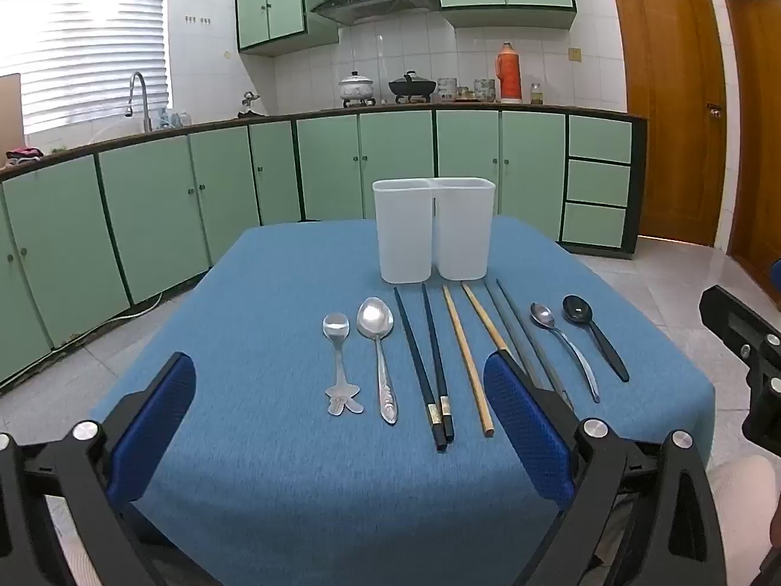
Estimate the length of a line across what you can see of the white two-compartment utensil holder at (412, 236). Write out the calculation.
Real size ~ 14.1 cm
Edge pixels: (378, 232), (490, 226)
Size in pixels = sqrt((490 - 378)**2 + (232 - 226)**2) = 112 px
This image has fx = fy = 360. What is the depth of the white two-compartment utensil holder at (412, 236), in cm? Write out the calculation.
Depth = focal length * real size / size in pixels = 360 * 14.1 / 112 = 45.3 cm
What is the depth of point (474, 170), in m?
1.802
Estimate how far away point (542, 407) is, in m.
0.076
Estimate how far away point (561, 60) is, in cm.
172.2
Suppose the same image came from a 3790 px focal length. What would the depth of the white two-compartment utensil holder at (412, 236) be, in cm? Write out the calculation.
Depth = focal length * real size / size in pixels = 3790 * 14.1 / 112 = 477.1 cm
